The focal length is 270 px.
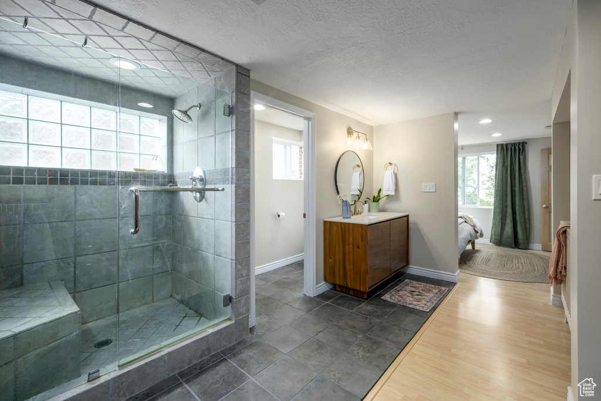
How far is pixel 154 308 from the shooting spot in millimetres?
2000

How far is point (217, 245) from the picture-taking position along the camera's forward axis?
7.34ft

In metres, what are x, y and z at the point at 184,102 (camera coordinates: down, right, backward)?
(-0.77, -0.92, -2.12)

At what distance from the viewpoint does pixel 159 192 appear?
1982mm

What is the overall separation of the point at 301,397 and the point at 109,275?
153 centimetres

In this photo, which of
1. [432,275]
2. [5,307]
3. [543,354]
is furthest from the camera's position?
[432,275]

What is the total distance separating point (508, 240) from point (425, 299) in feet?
12.6

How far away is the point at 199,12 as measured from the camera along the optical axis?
154cm

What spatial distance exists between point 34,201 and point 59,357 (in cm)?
100

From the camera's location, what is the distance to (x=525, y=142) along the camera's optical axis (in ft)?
17.8

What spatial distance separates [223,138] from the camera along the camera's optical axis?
222 cm

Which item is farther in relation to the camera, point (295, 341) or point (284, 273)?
point (284, 273)

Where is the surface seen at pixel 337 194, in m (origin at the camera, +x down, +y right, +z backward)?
(-0.08, 0.47, -3.44)

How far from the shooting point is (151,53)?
193 centimetres

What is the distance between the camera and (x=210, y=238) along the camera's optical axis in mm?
2238

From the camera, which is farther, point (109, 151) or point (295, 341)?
point (295, 341)

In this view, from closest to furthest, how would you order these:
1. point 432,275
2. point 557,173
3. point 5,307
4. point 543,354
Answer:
1. point 5,307
2. point 543,354
3. point 557,173
4. point 432,275

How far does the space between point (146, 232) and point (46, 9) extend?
1.38 metres

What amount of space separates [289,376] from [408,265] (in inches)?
107

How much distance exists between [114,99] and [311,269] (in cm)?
239

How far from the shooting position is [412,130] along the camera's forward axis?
3844 millimetres

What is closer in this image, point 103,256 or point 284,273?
point 103,256

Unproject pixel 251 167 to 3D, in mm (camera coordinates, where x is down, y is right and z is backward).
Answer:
(-291, -427, -2332)
